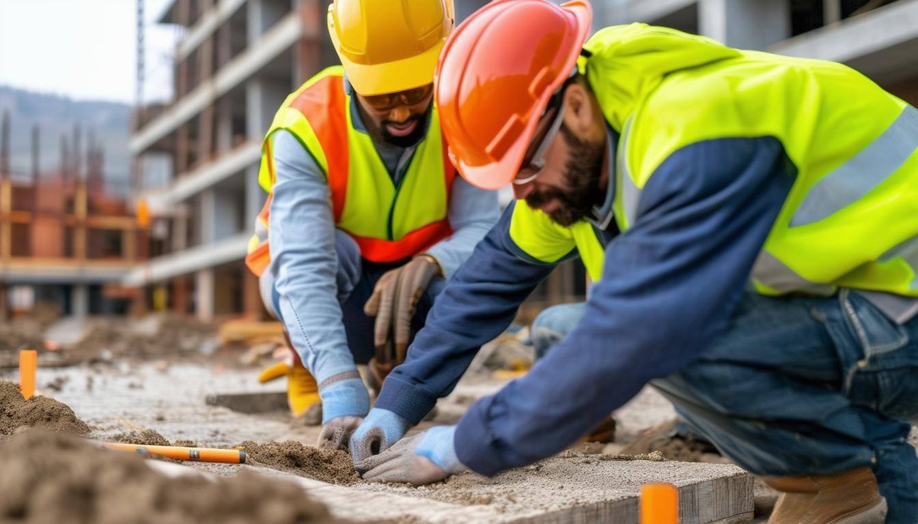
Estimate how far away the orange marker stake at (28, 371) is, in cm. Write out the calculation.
Endpoints: (28, 349), (28, 399)
Actual span: about 20.0 cm
Span in the image = 399 - 349 = 50 px
Focal length: about 840 px
Distance from the camera = focal length * actual span / span in the image = 840 * 20.0 / 50 = 336.0 cm
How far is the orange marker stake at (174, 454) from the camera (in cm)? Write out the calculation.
Endpoints: (107, 447), (245, 455)
Actual span: about 36.5 cm
Span in the image = sqrt((245 - 107)^2 + (455 - 447)^2) = 138 px
Distance from the camera = focal length * actual span / span in the image = 840 * 36.5 / 138 = 222.2 cm
